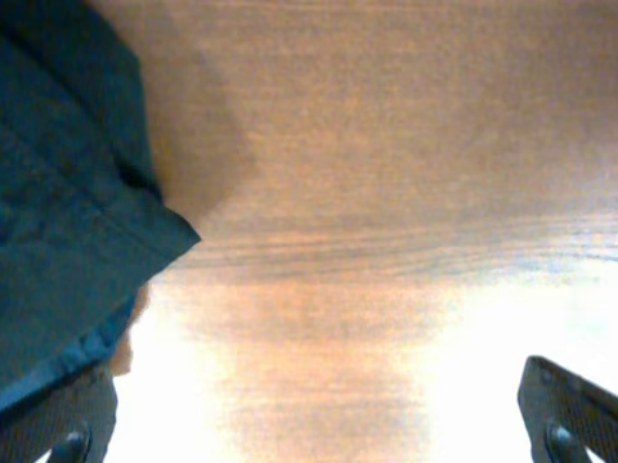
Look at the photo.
(1) Along the viewing direction, how far away is the point at <592, 140> (cm)? Roughly is fine.
Solution: 27 centimeters
(2) Please report the distance between the lens and the point at <237, 318>. [cm] Roughly is fine.
Solution: 31 centimeters
(3) From the camera, how far is the point at <518, 138> (cm)? Roughly is fine.
Solution: 27 centimeters
(4) Find the depth of the point at <551, 436>. [cm] Roughly is fine.
Solution: 8 centimeters
(5) Which is closer to the camera if you compare the point at <89, 148> and the point at <578, 437>?
Solution: the point at <578, 437>
(6) Along the viewing direction, how far away is the point at <589, 187> (cm)? Roughly is fine.
Solution: 27 centimeters
